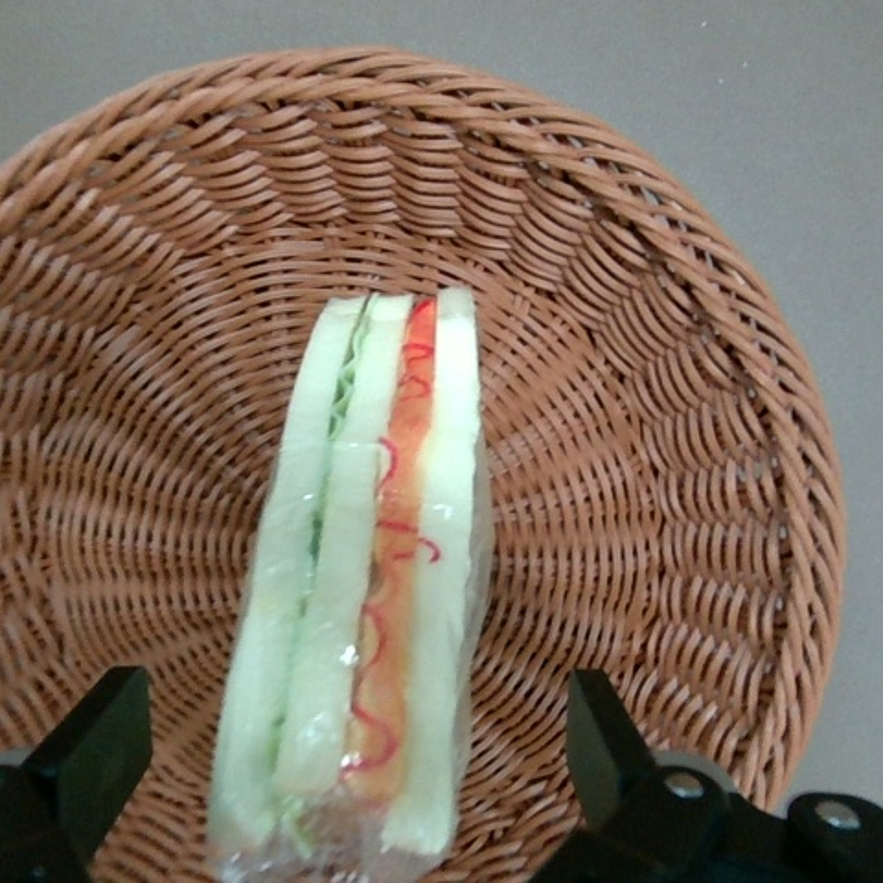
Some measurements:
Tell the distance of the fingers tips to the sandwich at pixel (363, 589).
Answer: 23 millimetres.
